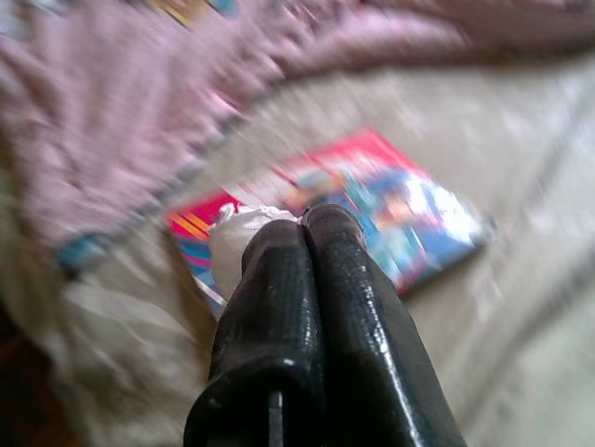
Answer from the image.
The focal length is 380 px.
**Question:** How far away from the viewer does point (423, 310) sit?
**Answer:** I'd say 24.6 cm.

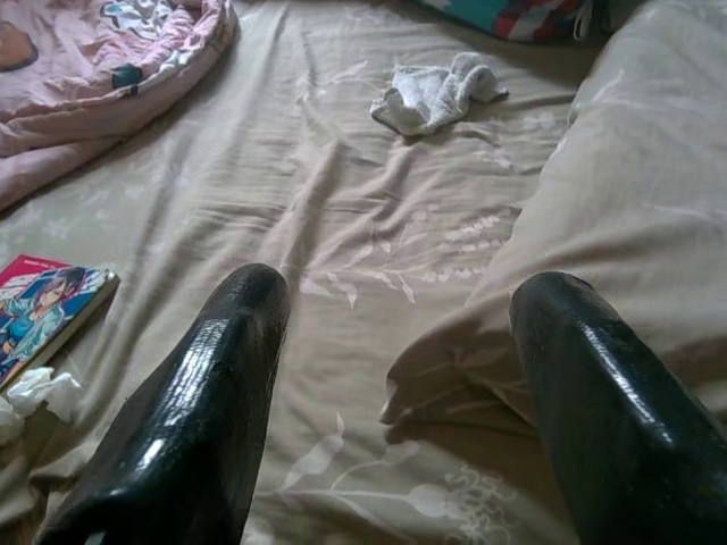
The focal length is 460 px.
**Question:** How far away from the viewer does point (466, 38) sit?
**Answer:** I'd say 73.2 cm.

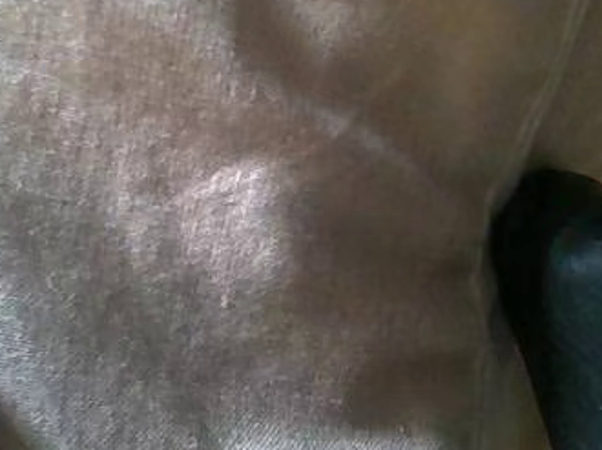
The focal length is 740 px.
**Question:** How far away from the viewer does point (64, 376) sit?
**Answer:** I'd say 6.9 cm.

